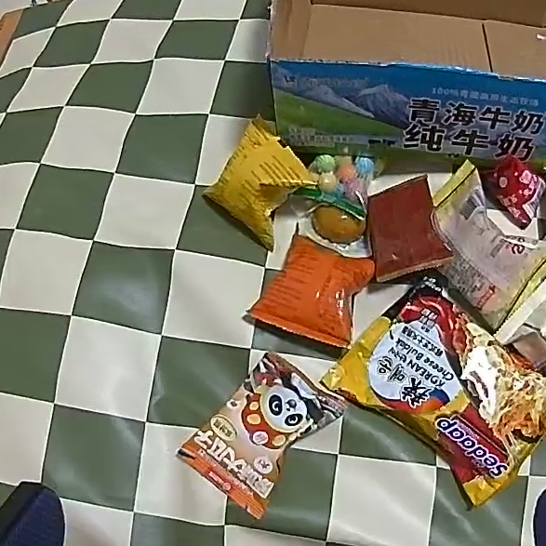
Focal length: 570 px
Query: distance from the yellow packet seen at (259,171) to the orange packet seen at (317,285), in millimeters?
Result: 106 mm
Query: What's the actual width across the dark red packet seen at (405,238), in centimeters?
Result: 5.8 cm
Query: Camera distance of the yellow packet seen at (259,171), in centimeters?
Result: 46.4 cm
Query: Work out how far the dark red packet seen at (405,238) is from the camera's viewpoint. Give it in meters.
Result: 0.473 m
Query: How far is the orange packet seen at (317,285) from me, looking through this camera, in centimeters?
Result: 46.0 cm
